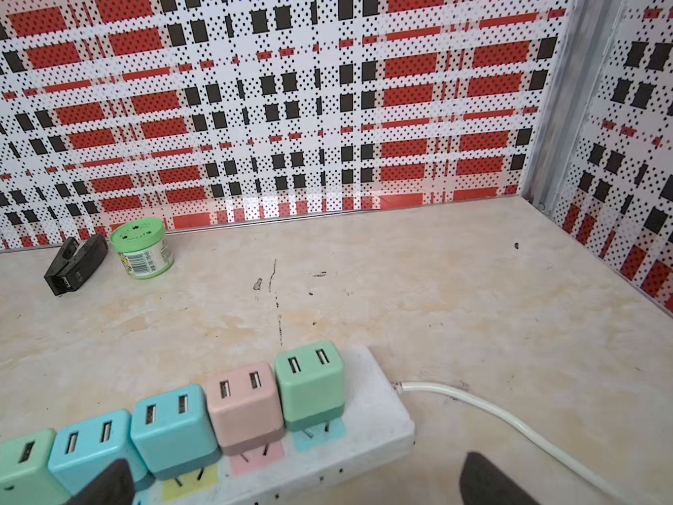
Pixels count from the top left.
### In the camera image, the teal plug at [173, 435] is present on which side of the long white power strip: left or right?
left

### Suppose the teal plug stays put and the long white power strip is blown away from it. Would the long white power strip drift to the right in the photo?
yes

